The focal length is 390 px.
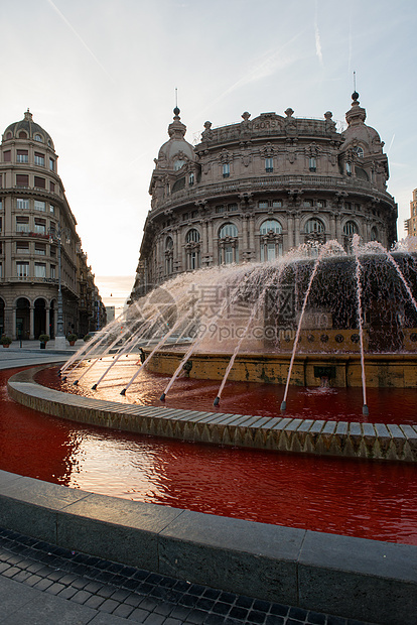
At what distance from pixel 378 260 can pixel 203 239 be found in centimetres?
3728

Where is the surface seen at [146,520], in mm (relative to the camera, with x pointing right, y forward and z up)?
(-397, 2520, -1334)

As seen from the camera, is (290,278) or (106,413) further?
(290,278)

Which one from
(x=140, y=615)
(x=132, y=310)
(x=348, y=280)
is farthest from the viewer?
(x=132, y=310)

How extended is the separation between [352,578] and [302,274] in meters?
8.03

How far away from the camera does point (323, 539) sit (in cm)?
222

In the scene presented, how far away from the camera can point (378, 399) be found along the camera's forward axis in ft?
20.7

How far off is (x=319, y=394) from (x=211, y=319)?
13.7 feet

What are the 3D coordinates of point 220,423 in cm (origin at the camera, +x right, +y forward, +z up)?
(13, 443, -126)

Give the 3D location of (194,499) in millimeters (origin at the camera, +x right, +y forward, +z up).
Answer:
(-109, 3145, -1495)

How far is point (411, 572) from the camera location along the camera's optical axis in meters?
1.93

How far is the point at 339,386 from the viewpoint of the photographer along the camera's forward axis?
7.58 meters

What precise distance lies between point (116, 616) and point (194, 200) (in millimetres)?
44983

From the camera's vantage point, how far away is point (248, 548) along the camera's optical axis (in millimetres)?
2182

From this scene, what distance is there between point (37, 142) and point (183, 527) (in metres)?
54.7

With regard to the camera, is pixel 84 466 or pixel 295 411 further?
pixel 295 411

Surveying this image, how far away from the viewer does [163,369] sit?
1046cm

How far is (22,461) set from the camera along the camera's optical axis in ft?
13.7

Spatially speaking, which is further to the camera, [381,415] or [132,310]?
[132,310]

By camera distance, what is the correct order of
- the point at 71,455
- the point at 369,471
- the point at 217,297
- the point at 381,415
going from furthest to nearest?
the point at 217,297 → the point at 381,415 → the point at 71,455 → the point at 369,471

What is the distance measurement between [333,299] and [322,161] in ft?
130

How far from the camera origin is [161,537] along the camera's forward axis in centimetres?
234

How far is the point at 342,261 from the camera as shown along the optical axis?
9.14 metres
